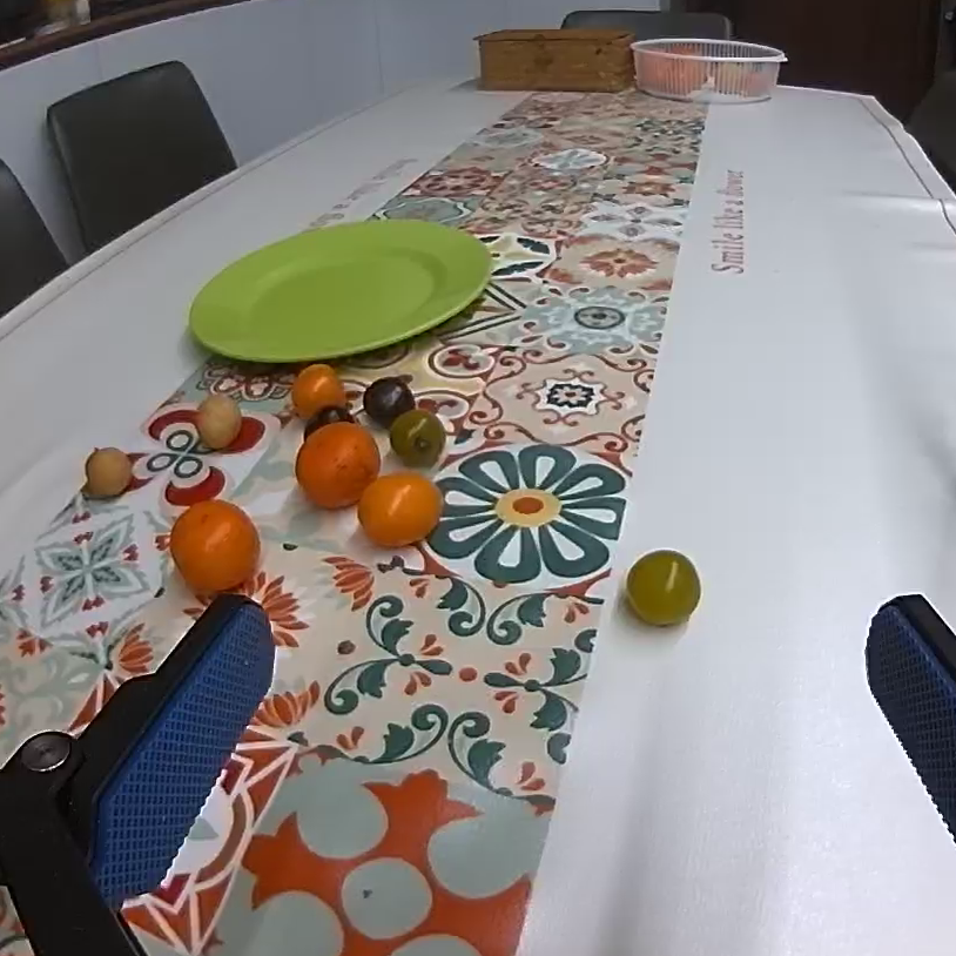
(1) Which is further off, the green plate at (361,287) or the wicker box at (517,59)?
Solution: wicker box
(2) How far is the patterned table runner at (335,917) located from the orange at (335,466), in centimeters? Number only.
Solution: 19.3
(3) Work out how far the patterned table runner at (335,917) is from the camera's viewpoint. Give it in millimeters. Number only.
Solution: 169
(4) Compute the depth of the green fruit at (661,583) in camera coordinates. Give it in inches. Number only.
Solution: 10.4
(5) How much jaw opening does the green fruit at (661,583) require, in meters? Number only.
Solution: 0.028
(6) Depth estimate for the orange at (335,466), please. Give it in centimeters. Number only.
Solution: 31.1
